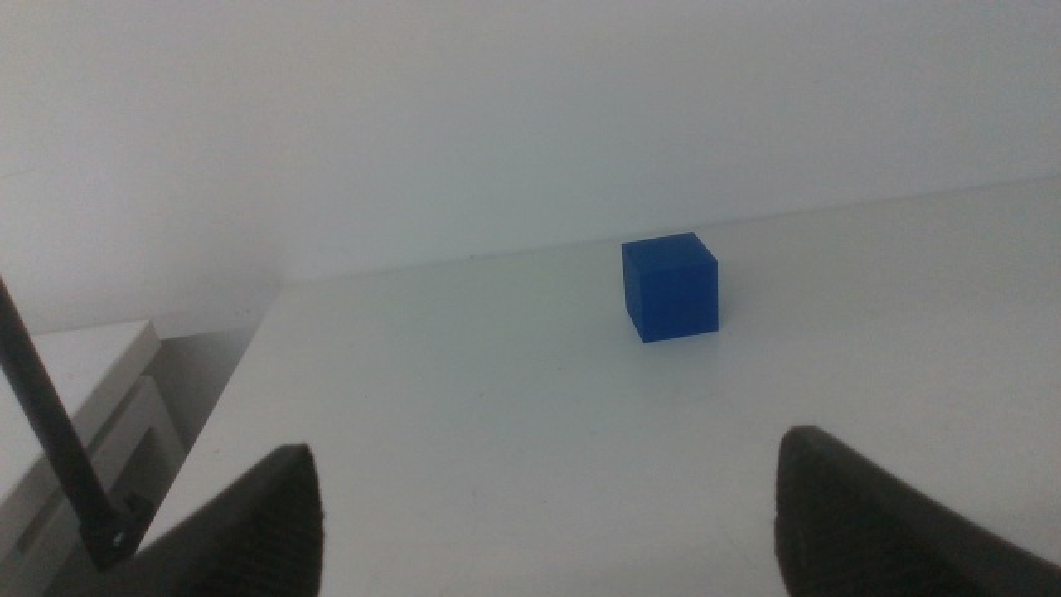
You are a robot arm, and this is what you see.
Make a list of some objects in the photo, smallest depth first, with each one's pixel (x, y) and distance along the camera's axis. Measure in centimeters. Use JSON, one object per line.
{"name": "blue cube", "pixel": [670, 282], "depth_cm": 47.0}
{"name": "white drawer cabinet", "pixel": [118, 412], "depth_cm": 59.1}

